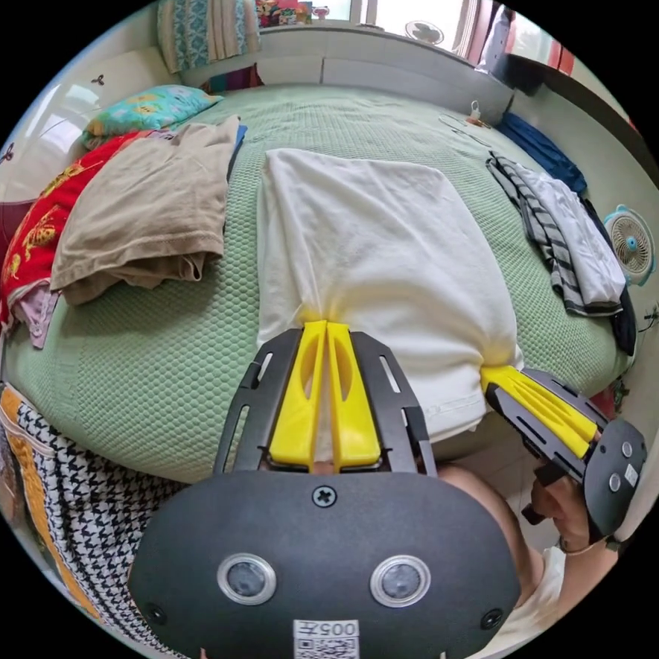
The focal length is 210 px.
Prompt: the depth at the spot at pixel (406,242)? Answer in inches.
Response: Estimated at 8.0 in.

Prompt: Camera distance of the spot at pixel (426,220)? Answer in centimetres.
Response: Depth: 22.3 cm.

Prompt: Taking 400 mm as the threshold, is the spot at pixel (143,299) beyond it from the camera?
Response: no

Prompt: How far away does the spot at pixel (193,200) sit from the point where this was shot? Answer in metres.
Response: Its depth is about 0.162 m.

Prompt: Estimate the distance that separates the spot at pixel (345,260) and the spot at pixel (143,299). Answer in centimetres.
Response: ~23.9 cm

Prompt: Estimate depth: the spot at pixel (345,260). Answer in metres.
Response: It's about 0.190 m away.

